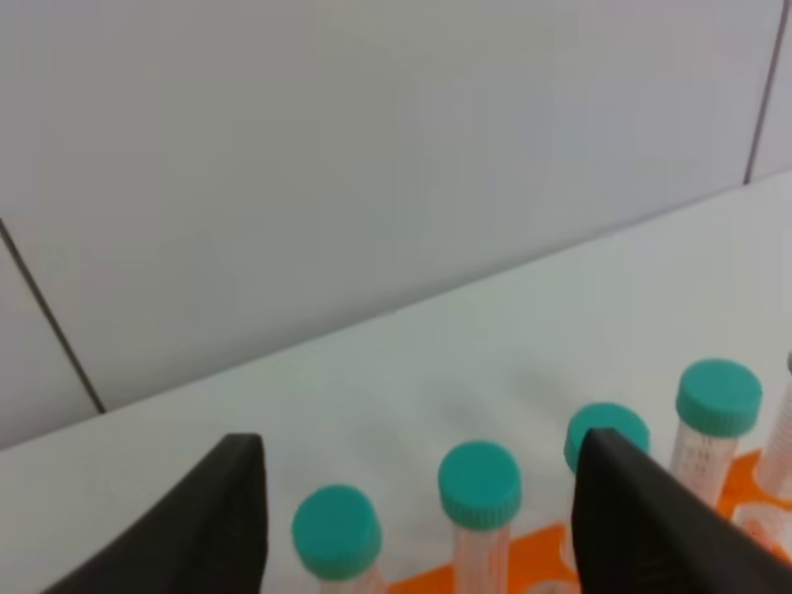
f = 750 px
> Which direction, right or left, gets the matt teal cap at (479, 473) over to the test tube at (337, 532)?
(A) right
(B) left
(B)
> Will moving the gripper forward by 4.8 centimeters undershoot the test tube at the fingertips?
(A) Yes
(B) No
(B)
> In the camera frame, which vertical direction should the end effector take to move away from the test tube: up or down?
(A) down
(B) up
(B)
